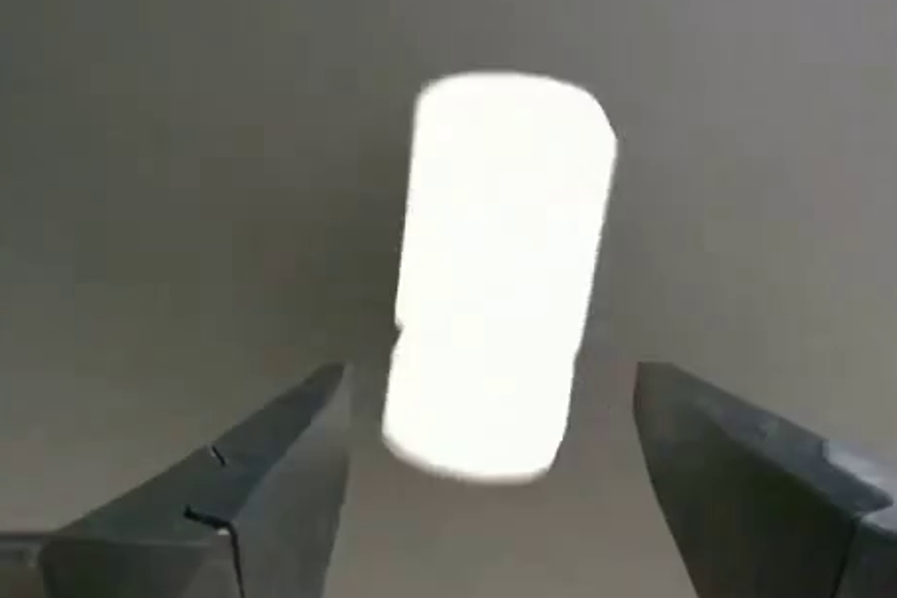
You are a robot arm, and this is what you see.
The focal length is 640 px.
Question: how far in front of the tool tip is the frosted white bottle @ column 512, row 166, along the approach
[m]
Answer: 0.012 metres

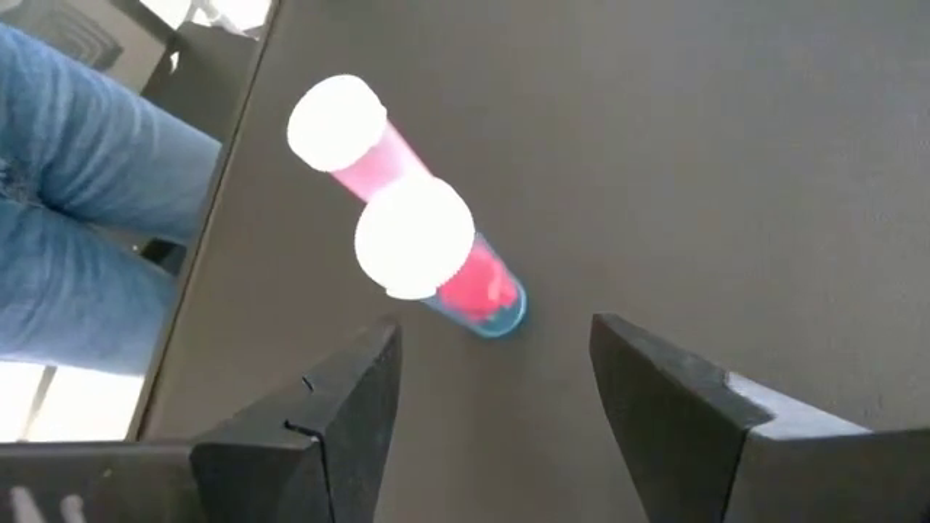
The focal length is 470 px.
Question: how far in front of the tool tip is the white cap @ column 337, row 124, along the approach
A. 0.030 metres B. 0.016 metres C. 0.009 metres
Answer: A

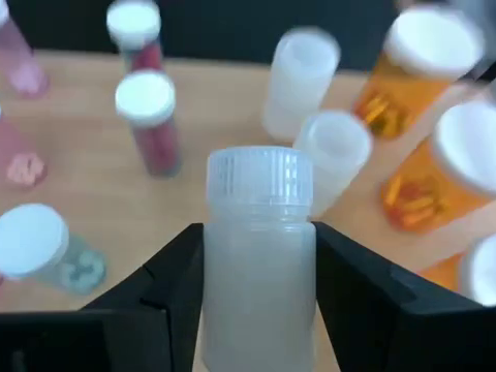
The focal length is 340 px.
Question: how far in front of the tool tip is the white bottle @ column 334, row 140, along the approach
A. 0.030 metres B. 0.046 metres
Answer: B

